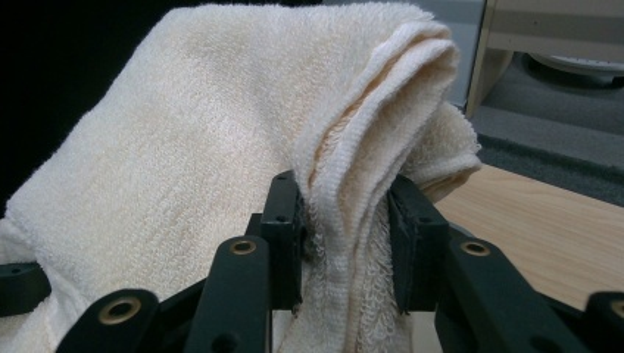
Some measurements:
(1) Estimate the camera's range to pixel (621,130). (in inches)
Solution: 47.1 inches
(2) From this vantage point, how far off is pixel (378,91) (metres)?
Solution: 0.073 metres
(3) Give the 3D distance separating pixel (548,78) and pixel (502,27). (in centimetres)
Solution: 60.8 centimetres
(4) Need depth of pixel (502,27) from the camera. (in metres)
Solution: 1.108 metres
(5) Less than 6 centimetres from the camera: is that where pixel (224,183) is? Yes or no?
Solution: no
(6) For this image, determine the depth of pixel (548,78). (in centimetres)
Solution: 150.6 centimetres
